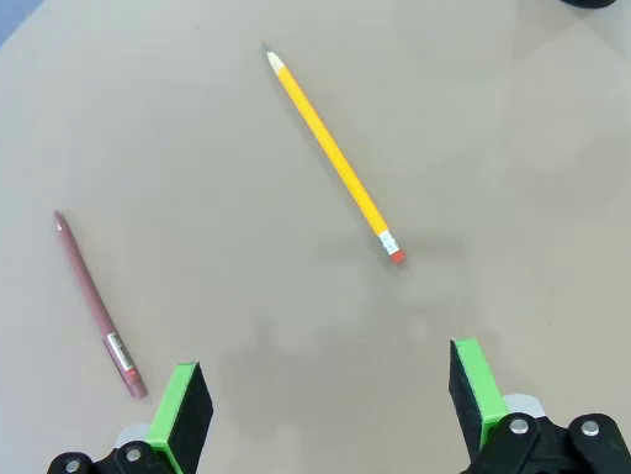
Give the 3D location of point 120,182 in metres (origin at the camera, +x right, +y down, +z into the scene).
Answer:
(-0.133, -0.037, 0.282)

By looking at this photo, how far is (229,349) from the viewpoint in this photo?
0.257 metres

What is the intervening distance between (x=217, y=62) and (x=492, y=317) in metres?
0.235

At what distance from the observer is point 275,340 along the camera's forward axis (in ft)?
0.831

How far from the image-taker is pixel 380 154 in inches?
9.99

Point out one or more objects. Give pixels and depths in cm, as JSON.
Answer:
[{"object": "pinkish-brown pen", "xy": [94, 303], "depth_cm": 27.3}, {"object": "yellow pencil", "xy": [333, 159], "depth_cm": 25.3}]

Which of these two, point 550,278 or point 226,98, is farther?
point 226,98

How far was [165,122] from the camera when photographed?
280 mm

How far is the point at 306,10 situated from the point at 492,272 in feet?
0.667

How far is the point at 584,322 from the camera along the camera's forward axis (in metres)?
0.223

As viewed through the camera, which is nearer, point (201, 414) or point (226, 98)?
point (201, 414)

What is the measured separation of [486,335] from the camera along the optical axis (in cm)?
23.3

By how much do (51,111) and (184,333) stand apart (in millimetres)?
208

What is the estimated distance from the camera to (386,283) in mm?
246

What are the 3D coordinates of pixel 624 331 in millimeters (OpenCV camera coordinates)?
(184, 56, 217)

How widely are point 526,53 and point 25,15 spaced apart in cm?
43.1

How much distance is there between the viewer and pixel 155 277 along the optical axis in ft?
0.887

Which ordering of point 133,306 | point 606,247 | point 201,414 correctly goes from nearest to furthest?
point 201,414
point 606,247
point 133,306
